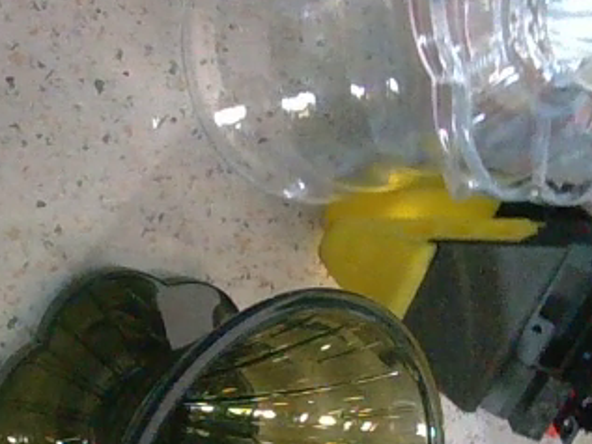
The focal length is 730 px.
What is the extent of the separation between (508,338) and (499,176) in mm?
55

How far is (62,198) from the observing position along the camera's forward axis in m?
0.208

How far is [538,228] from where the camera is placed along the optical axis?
22.7 centimetres

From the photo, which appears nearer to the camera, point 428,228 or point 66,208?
point 66,208

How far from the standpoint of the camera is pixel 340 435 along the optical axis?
0.210 meters

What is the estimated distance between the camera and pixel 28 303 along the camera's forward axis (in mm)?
203

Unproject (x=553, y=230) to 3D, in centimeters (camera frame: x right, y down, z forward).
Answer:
(7.4, 0.3, 22.5)

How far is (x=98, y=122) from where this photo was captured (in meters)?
0.213

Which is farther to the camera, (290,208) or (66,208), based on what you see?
(290,208)

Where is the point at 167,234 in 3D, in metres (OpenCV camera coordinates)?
(-0.042, 0.004, 0.234)

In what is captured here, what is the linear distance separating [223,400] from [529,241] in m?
0.100

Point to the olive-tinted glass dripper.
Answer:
[303, 400]

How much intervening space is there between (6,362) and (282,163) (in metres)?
0.118

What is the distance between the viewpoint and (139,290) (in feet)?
0.720

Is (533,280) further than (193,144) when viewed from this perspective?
No

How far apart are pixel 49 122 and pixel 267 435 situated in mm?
114

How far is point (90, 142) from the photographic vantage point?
212mm

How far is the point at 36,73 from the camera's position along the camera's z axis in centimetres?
19.8
